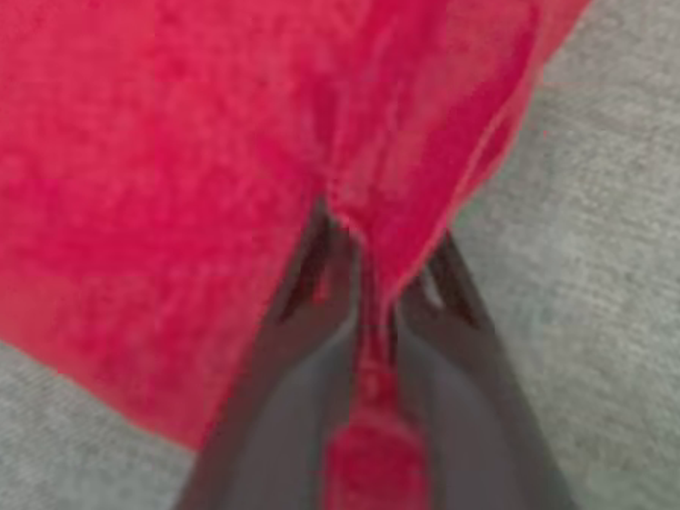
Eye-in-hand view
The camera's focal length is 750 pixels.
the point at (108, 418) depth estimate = 0.116 m.
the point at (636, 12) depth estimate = 0.087 m.
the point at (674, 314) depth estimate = 0.096 m.
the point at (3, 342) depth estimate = 0.115 m.
